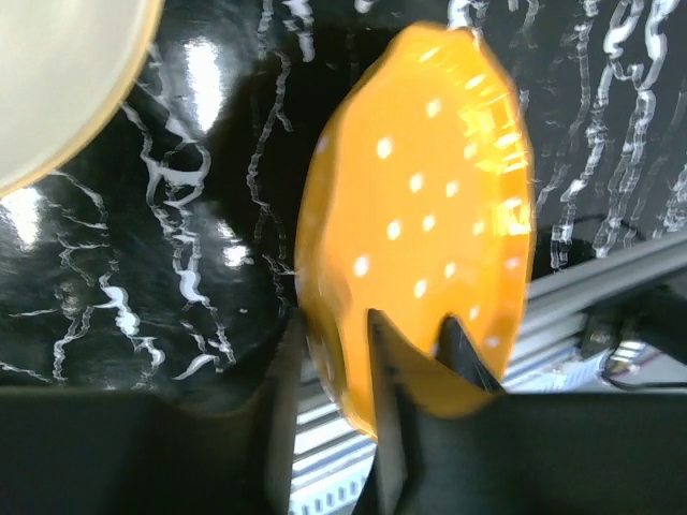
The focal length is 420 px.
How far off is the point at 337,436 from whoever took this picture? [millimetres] 316mm
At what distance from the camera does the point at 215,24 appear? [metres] 0.166m
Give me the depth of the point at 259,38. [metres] 0.175m
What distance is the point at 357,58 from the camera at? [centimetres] 19.8cm
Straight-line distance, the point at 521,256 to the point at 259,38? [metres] 0.175m
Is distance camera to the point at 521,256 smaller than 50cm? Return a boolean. true
